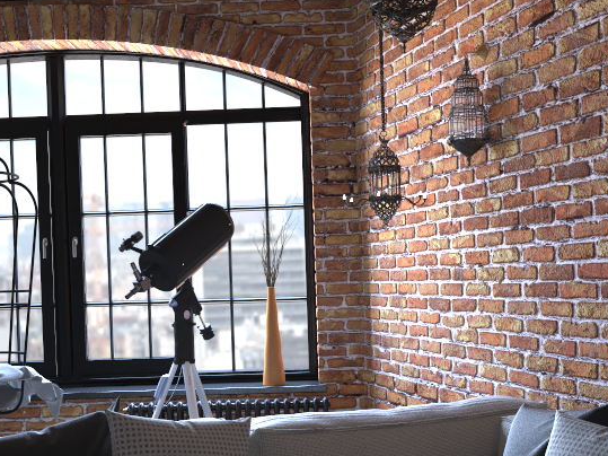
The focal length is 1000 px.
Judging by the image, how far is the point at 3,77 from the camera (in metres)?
42.3

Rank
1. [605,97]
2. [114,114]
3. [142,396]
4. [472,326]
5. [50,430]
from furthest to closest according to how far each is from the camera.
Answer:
[114,114] > [142,396] > [472,326] > [605,97] > [50,430]

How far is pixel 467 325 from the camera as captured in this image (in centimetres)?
418

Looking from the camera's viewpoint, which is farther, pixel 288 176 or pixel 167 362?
pixel 288 176

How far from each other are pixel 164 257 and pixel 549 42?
187cm

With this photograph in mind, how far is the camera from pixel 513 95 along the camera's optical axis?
380 centimetres

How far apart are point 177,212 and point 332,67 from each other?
118 cm

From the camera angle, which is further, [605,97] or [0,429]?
[0,429]

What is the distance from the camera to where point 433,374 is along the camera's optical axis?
4.50 meters

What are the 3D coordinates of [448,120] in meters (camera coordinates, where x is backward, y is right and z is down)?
(-3.98, 0.57, -0.42)

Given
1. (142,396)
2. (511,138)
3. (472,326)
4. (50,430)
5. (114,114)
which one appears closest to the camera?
(50,430)

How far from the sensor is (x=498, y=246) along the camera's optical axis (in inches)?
155

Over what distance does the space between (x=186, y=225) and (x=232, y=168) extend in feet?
128

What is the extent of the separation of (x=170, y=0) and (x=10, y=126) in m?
1.17

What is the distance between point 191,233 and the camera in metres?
4.56

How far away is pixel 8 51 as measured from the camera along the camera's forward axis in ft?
18.5

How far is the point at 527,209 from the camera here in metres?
3.71

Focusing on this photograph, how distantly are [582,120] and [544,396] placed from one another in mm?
989

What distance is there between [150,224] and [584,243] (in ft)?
133

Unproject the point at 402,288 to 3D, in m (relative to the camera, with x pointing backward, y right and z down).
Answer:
(-4.83, 0.47, 0.29)

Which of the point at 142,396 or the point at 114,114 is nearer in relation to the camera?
the point at 142,396

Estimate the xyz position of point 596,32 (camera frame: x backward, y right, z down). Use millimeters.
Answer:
(-3287, 937, -626)

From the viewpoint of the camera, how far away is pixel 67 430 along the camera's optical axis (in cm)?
273
